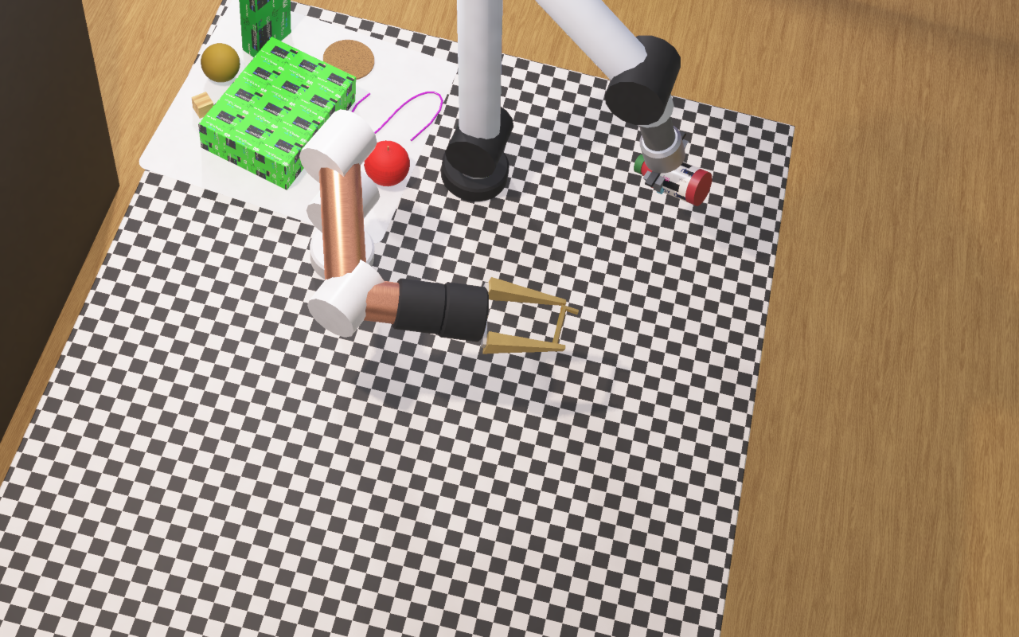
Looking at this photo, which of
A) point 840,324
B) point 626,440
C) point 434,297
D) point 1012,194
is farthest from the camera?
point 1012,194

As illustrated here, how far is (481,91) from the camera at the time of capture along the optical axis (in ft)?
7.118

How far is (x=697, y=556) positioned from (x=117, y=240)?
3.395 feet

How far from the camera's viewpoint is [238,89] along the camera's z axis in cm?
235.4

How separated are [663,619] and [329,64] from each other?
1.124m

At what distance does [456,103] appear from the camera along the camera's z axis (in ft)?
8.120

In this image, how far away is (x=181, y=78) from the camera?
11.107ft

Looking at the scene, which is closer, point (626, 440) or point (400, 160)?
point (626, 440)

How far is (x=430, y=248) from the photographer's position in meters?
2.314

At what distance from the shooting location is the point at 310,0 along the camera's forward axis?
11.675ft

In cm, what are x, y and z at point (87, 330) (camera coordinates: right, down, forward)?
(-64.5, 1.9, 216.5)

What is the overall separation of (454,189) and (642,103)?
0.475m

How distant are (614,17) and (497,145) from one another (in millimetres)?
383

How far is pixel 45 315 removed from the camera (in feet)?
9.633

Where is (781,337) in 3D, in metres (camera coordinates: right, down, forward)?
(0.616, 0.042, 3.204)

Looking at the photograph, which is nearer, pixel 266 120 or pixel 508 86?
pixel 266 120

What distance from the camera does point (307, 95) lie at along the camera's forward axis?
7.759ft
